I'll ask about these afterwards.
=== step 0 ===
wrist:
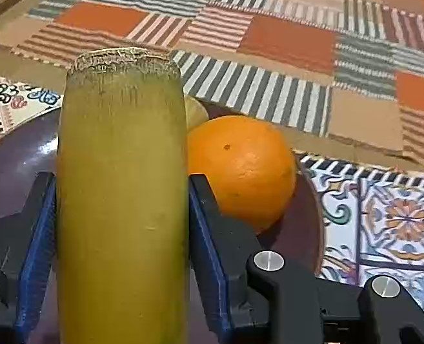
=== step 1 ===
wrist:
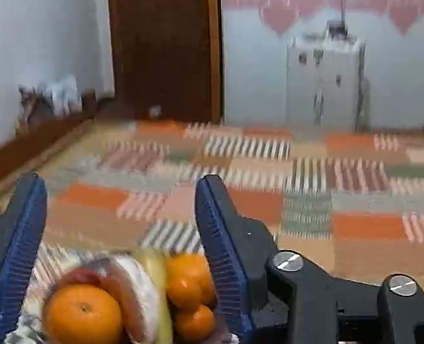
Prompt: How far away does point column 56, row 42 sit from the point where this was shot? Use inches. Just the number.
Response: 89.7

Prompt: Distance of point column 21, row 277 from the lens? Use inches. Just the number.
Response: 3.2

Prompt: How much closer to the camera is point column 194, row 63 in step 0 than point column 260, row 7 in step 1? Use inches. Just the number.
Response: 55.1

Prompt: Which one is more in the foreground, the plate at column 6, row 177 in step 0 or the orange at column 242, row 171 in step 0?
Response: orange

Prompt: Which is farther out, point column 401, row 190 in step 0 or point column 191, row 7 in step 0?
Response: point column 191, row 7 in step 0

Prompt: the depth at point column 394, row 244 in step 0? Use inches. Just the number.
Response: 8.7

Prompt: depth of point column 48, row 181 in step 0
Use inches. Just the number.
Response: 4.2

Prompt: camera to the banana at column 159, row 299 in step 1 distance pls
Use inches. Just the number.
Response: 13.8

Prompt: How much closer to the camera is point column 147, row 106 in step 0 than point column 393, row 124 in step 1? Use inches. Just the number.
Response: 81.2

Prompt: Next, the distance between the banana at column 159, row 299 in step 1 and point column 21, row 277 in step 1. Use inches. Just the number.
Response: 11.1

